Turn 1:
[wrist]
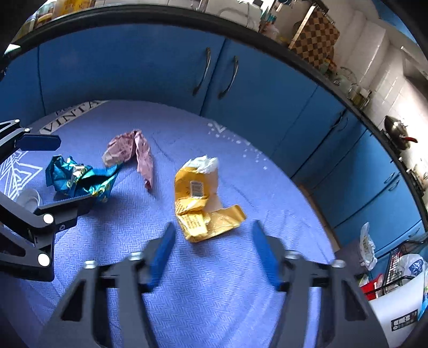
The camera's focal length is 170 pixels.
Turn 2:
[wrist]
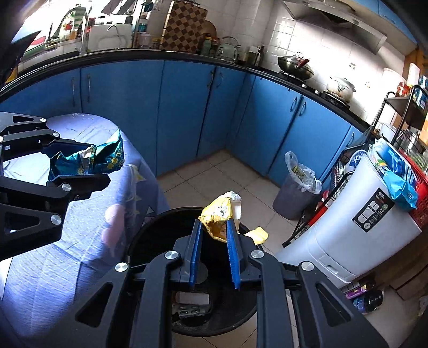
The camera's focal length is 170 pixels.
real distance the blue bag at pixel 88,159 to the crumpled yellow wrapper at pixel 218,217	13 centimeters.
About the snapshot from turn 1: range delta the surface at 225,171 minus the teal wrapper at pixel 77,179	10 centimeters.
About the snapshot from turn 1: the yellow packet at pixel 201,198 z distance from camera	14 centimeters.
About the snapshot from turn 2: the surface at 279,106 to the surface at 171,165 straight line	85 centimeters.
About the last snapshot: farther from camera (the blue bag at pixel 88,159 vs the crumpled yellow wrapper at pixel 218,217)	The crumpled yellow wrapper.
